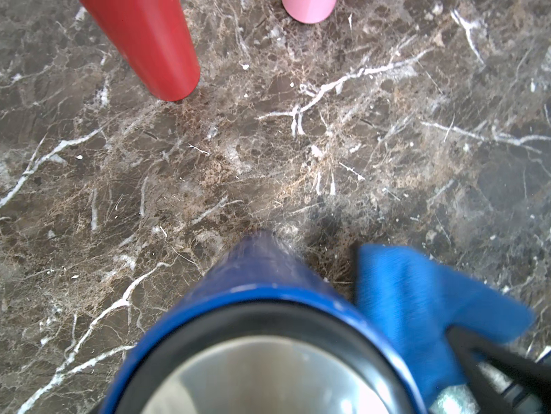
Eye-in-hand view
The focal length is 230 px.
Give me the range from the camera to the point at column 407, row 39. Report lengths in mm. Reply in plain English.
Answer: The point at column 407, row 39 is at a depth of 291 mm.
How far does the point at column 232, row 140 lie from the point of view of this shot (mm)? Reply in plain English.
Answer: The picture puts the point at column 232, row 140 at a depth of 261 mm.
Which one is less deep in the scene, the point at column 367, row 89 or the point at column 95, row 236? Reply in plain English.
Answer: Looking at the point at column 367, row 89 and the point at column 95, row 236, what sits nearer the lens is the point at column 95, row 236.
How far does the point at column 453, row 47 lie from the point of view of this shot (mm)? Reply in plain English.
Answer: The range from the camera to the point at column 453, row 47 is 298 mm.
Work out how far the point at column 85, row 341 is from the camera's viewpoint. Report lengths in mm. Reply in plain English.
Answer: Along the camera's viewing axis, the point at column 85, row 341 is 234 mm out.
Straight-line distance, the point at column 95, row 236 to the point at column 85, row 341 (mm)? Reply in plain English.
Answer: distance from the point at column 95, row 236 to the point at column 85, row 341 is roughly 105 mm
